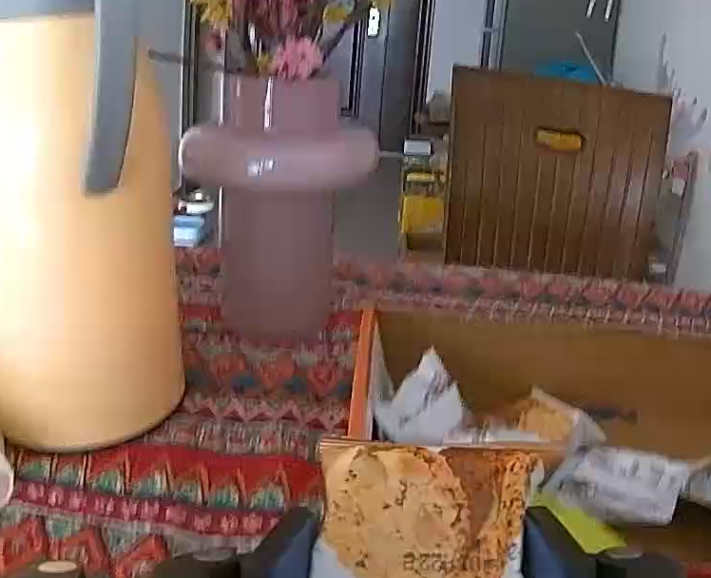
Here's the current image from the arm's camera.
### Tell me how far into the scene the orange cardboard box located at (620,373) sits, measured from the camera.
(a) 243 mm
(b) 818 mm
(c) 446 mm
c

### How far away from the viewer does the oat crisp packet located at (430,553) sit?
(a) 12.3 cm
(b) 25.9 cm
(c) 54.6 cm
a

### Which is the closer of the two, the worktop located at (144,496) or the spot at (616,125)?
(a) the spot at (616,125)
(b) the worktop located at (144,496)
b

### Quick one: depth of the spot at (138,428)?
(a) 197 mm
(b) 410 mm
b

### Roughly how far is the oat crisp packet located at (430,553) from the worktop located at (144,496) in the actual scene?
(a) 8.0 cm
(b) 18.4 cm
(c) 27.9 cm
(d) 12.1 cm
c

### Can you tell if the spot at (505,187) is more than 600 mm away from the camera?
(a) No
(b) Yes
b

